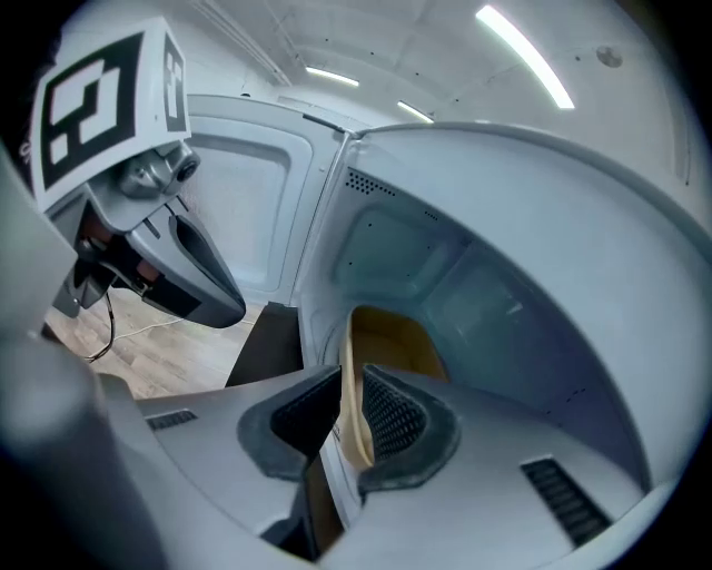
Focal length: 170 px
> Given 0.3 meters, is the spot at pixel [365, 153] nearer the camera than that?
yes
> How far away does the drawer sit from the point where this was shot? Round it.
No drawer in view, so I can't say.
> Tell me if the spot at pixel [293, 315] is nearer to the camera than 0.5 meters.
yes
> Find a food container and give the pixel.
[395, 340]
